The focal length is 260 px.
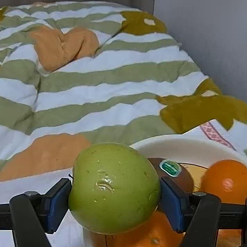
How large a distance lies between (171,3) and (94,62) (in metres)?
0.582

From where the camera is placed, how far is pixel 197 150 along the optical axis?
0.277 metres

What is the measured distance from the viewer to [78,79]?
0.684m

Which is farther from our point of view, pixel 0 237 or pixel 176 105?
pixel 176 105

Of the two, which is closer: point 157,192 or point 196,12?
point 157,192

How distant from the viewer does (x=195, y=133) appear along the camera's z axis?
350 millimetres

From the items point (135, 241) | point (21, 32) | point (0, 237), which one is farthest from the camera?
point (21, 32)

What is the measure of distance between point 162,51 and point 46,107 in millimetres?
406

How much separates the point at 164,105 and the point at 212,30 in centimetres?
49.7

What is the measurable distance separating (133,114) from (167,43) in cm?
41.2

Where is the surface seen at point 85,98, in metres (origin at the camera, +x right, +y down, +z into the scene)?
(-0.094, -0.062, 0.633)

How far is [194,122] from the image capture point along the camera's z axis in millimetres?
491

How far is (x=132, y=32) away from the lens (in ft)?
2.889

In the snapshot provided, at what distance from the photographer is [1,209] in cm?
9.4

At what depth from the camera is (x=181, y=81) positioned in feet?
2.307

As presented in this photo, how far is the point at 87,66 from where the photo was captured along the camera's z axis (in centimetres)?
72.6

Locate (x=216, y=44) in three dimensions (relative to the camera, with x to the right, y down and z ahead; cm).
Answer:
(34.5, -29.3, 88.5)

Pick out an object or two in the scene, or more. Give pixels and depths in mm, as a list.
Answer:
- green apple [113,181]: 127 mm
- cream plate [186,143]: 275 mm
